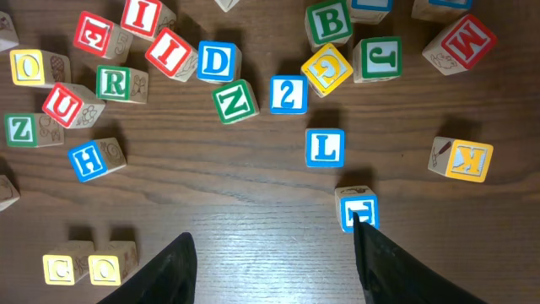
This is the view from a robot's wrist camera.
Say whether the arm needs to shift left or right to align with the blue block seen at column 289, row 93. right
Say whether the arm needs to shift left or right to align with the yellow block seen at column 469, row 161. right
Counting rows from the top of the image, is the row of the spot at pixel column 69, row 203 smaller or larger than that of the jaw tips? smaller
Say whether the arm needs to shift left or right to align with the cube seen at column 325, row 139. right
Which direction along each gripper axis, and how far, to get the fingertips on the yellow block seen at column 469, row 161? 15.7 centimetres to the right; 2.4 centimetres down; 11.8 centimetres forward
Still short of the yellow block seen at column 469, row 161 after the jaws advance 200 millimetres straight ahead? no
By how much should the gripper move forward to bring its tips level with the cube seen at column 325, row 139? 13.1 centimetres
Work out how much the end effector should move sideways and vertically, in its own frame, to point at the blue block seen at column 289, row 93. 1.7 centimetres to the right; 2.2 centimetres up
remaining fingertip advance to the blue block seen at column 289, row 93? 14.5 centimetres
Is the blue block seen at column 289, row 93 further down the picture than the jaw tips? no
